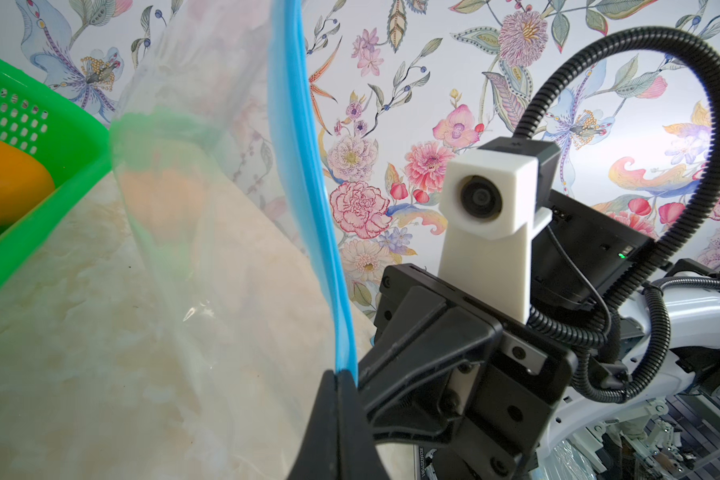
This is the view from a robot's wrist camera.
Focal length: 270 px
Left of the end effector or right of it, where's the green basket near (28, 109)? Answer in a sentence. Horizontally, the green basket is offset from the gripper to the left.
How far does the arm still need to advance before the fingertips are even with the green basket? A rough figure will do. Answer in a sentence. Counting only the direction the gripper points, the green basket is ahead of the jaw tips by 22 centimeters.
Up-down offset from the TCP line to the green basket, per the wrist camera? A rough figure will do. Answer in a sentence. Seen from the wrist camera, the green basket sits off the gripper axis vertically, at 7 centimeters up.
